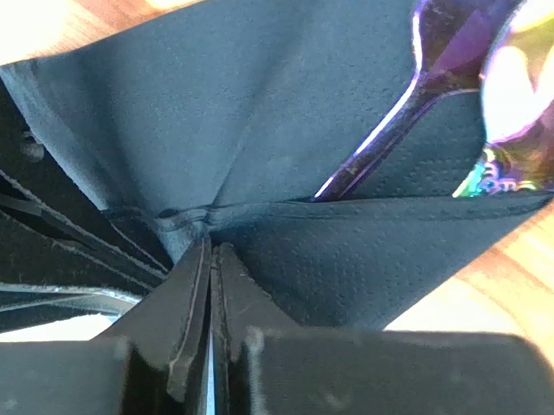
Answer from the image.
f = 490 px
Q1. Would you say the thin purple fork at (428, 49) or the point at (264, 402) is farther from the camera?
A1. the thin purple fork at (428, 49)

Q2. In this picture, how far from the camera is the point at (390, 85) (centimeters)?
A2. 10.4 centimeters

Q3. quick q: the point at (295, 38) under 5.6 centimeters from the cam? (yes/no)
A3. no

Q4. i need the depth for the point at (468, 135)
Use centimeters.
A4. 10.3 centimeters

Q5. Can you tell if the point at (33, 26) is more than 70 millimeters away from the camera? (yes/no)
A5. yes

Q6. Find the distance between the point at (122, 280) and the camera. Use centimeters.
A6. 13.5 centimeters

